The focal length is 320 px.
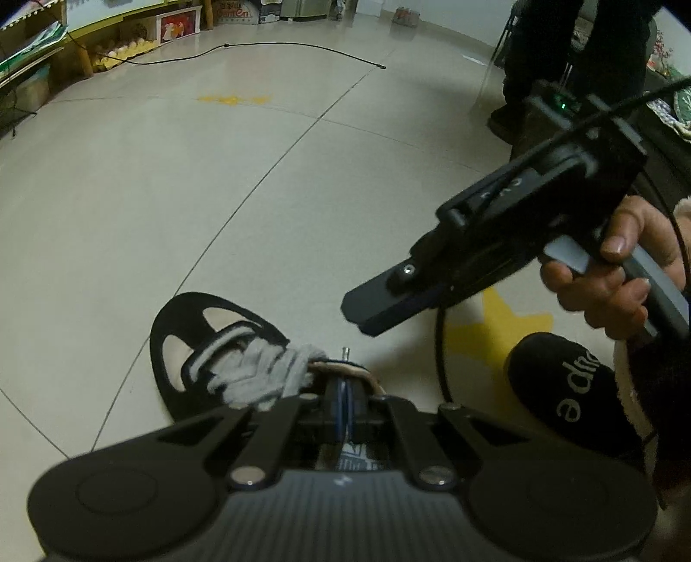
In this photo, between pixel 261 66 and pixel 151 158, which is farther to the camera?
pixel 261 66

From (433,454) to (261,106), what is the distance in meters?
0.64

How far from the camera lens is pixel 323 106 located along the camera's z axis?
0.55 m

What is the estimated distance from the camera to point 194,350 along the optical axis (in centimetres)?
19.0

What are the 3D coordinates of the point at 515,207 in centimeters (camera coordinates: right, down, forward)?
(7.5, -4.2, 12.0)

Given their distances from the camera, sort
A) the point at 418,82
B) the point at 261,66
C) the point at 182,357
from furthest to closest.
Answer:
the point at 418,82 > the point at 261,66 > the point at 182,357

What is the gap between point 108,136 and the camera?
419mm

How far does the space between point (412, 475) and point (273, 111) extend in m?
0.61

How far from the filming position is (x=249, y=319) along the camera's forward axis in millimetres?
221

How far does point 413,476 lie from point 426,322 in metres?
0.25

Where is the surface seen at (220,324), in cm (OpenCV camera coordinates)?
(-8.3, 1.4, 21.0)

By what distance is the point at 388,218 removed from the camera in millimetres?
378

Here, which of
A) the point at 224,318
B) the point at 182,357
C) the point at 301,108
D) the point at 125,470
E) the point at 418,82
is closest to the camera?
the point at 125,470

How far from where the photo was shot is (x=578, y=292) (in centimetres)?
14.9

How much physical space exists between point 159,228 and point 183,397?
0.738 ft

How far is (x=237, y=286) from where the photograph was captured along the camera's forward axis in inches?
11.41

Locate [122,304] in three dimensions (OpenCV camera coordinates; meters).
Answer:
(-0.210, 0.000, 0.256)

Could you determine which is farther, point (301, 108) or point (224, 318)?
point (301, 108)

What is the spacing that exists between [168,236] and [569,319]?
0.49m

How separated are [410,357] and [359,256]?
0.12 m

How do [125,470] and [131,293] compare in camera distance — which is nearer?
[125,470]

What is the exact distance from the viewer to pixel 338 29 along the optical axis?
4.214 ft

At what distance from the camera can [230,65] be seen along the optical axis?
0.68 metres
